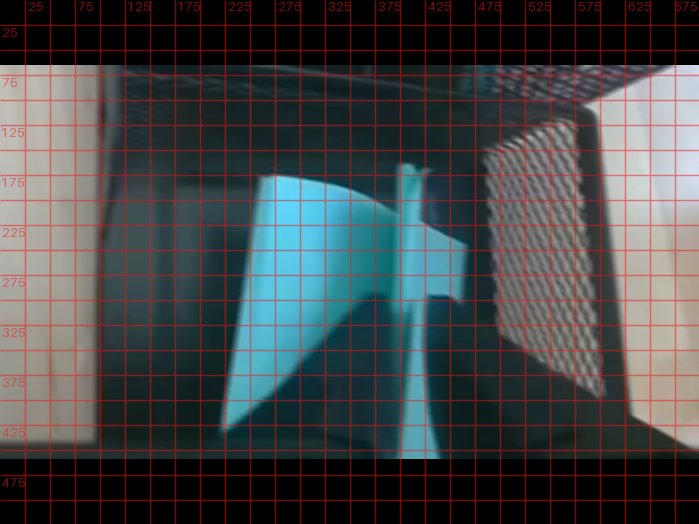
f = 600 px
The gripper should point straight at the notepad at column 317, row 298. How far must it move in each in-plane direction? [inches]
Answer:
left by 0.7 inches, up by 0.2 inches
